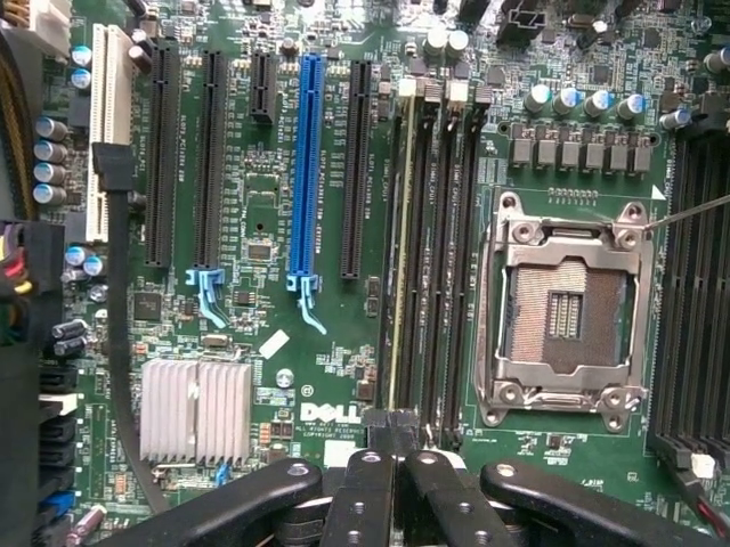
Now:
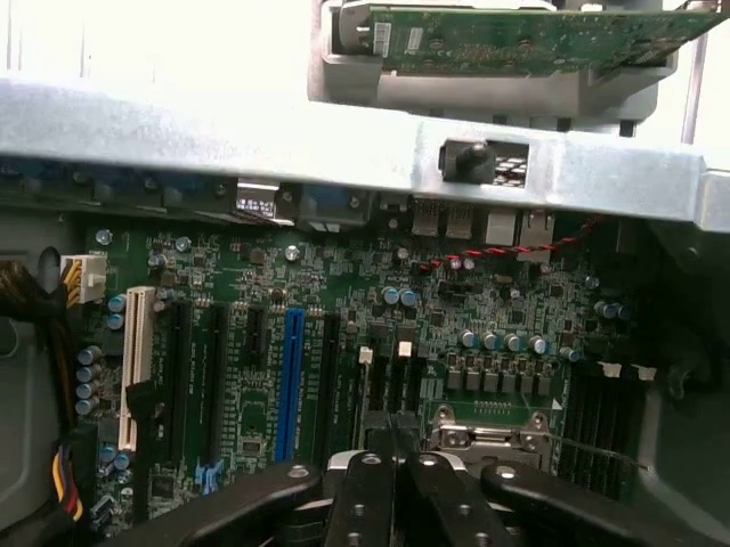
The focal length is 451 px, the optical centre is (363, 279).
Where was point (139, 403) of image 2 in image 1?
[112, 170]
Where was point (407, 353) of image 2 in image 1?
[463, 97]
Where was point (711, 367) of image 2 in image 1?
out of view
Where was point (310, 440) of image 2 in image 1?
[335, 243]
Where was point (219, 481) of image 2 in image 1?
[219, 297]
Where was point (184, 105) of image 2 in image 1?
out of view
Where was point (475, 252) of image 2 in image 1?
out of view
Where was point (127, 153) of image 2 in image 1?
out of view
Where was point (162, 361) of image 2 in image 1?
[144, 140]
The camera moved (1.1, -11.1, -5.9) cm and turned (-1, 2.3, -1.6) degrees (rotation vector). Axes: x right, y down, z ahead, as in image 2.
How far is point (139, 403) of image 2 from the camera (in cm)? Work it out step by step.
In image 1: (112, 170)
Lens distortion: small
Without the rotation = (112, 170) rotated by (1, -2.3, 1.6) degrees = (90, 152)
Disparity in y = 152 − 403 = -251 px
Pixels from centre = 152 − 279 = -127 px
Depth = (focal length × move down − pixels from centre × move ahead) / disparity = (451 × (-11.1) − (-127) × (-5.9)) / (-251) = (-5006.1 − 749.3) / (-251) = -5755.4 / (-251) = 22.9 cm
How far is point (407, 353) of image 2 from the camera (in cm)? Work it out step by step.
In image 1: (463, 97)
Lens distortion: small
Without the rotation = (463, 97) rotated by (1, -2.3, 1.6) degrees = (450, 92)
Disparity in y = 92 − 353 = -261 px
Pixels from centre = 92 − 279 = -187 px
Depth = (focal length × move down − pixels from centre × move ahead) / disparity = (451 × (-11.1) − (-187) × (-5.9)) / (-261) = (-5006.1 − 1103.3) / (-261) = -6109.4 / (-261) = 23.4 cm
